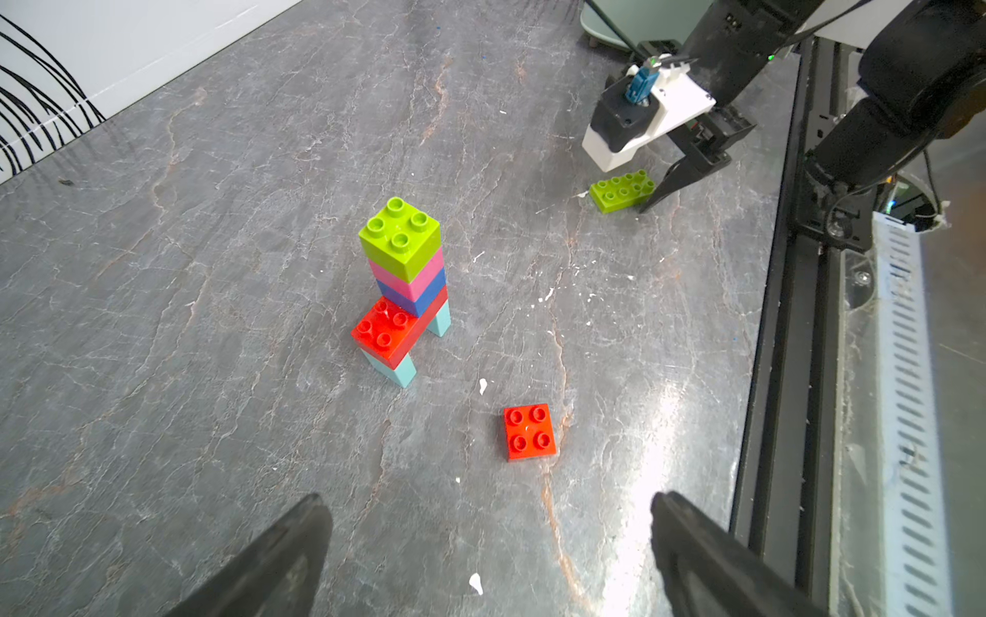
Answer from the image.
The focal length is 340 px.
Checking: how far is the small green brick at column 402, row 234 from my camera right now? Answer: It's roughly 7.1 in from the lens.
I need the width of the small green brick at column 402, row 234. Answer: About 1.4 in, judging by the image.
